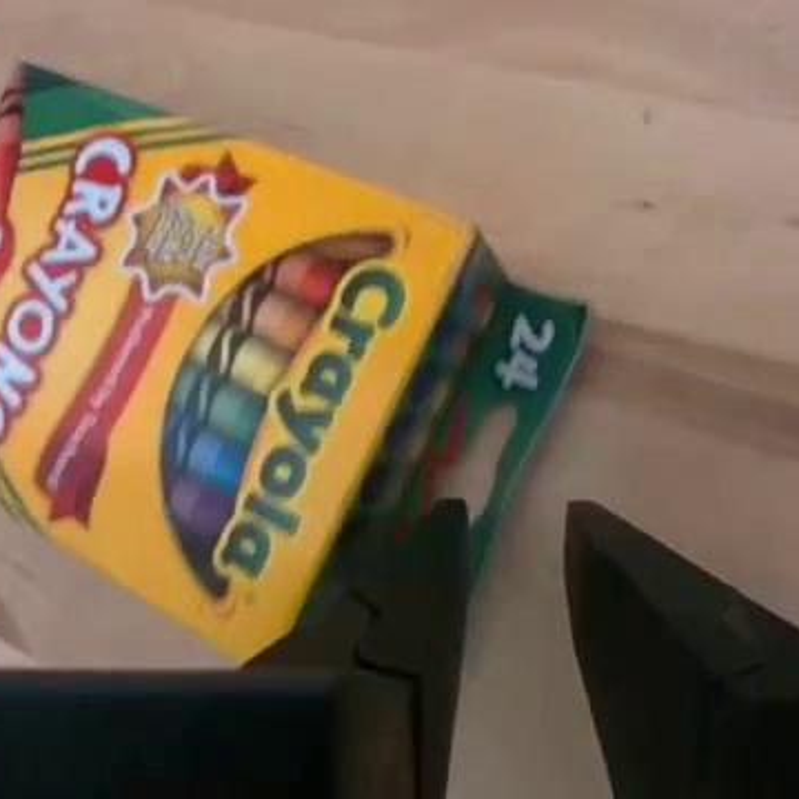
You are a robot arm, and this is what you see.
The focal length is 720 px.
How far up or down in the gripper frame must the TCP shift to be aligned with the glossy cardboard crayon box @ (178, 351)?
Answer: up by 0.024 m
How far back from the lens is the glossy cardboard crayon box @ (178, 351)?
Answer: 0.110 m
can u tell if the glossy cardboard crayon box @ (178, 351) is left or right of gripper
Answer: left
